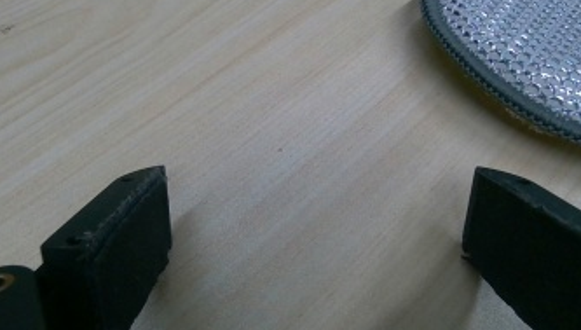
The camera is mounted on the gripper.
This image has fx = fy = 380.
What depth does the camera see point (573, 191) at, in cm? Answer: 11 centimetres.
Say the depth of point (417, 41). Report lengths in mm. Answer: 141 millimetres.
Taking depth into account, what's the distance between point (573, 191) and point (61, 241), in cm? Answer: 13 centimetres.
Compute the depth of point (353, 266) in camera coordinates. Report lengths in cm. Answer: 10 centimetres.
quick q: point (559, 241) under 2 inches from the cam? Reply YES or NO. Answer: NO.
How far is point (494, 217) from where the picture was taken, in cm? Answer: 8 centimetres.
